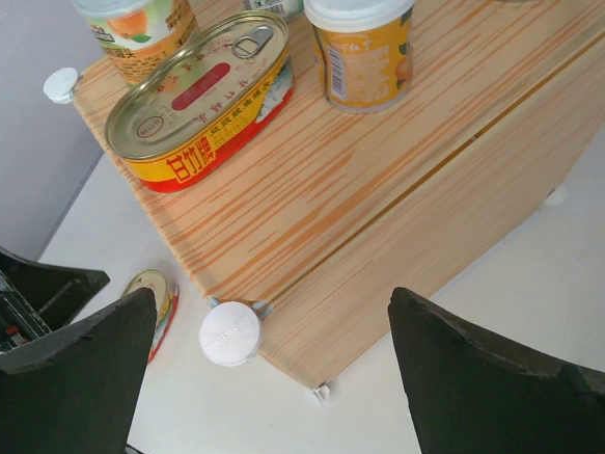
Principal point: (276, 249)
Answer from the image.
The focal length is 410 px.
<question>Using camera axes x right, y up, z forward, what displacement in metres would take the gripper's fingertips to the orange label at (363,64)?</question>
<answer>(0.055, 0.128, 0.095)</answer>
